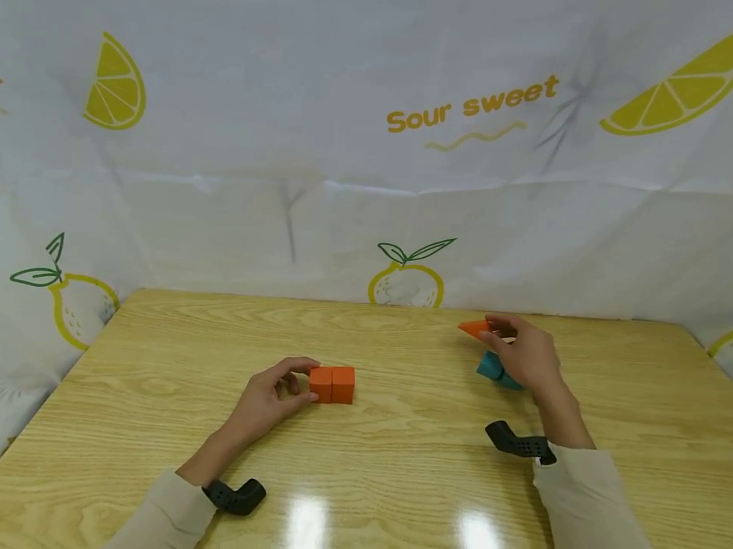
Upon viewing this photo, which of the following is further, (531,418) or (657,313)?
(657,313)

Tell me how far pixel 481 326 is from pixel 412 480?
25.1cm

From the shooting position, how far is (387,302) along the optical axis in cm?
66.0

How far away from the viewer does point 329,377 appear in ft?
1.551

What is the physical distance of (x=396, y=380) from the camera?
54.3cm

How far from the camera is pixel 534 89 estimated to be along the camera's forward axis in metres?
0.379

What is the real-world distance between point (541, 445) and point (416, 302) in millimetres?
311

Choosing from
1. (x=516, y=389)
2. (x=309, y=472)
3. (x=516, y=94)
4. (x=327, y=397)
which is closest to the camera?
(x=516, y=94)

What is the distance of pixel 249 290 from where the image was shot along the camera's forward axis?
0.658m

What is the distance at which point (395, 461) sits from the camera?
0.451 metres

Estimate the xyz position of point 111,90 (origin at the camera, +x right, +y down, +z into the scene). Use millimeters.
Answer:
(-296, -238, 386)

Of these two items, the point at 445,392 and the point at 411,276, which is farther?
the point at 411,276

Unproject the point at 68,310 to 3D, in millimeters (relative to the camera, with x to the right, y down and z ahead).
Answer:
(-453, 61, 498)

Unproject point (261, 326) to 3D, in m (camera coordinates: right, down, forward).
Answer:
(-0.183, 0.101, 0.605)

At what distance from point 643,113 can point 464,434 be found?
18.47 inches

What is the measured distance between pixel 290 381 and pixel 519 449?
0.299m

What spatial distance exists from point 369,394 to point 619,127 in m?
0.476

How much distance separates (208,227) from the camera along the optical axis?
532mm

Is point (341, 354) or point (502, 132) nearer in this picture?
point (502, 132)

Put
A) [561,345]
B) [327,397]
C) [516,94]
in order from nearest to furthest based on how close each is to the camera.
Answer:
1. [516,94]
2. [327,397]
3. [561,345]

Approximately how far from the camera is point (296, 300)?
66.5 cm

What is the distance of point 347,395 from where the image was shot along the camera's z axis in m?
0.493

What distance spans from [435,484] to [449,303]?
0.326 m
